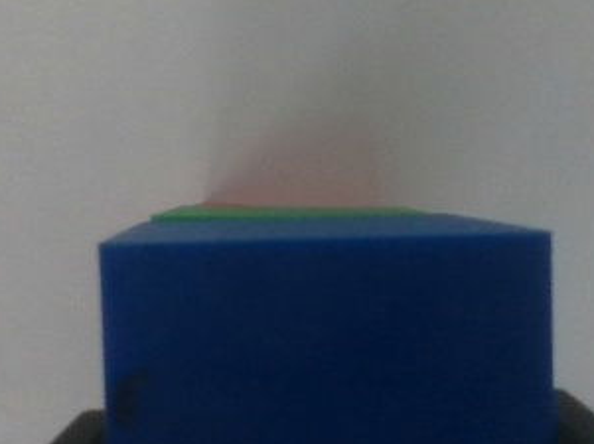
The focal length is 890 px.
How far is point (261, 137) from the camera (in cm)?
24.9
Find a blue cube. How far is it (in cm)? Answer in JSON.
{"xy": [330, 338], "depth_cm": 10.5}
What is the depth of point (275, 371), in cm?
10.5
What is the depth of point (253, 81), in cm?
24.8
